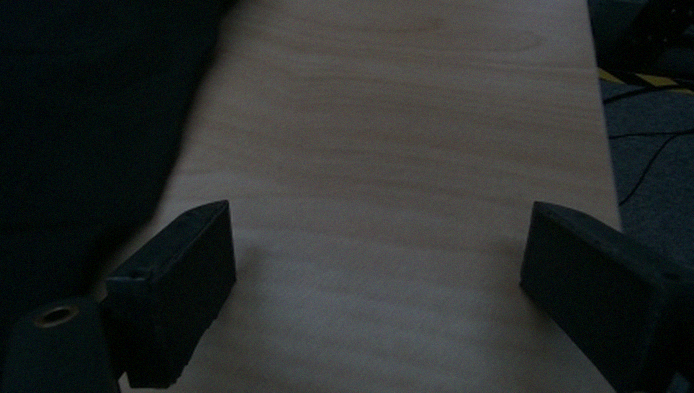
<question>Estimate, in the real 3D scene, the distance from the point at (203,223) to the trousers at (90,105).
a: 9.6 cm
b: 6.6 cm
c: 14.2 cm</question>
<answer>a</answer>
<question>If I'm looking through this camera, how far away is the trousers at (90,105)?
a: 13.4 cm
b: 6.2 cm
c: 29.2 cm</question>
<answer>a</answer>
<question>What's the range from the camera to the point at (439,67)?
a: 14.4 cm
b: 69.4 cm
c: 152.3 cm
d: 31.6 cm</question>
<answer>a</answer>
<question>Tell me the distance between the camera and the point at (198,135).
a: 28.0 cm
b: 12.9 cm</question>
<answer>b</answer>
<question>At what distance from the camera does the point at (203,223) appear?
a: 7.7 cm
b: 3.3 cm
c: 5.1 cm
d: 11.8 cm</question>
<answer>a</answer>
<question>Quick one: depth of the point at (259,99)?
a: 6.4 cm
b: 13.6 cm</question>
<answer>b</answer>
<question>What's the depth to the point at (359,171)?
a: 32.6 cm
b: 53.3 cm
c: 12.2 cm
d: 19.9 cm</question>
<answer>c</answer>
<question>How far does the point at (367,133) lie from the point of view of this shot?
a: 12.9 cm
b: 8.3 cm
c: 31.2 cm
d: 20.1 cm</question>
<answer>a</answer>
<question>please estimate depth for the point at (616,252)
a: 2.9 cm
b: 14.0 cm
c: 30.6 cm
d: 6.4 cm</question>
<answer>d</answer>
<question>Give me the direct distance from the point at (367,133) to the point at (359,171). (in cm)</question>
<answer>1.6 cm</answer>
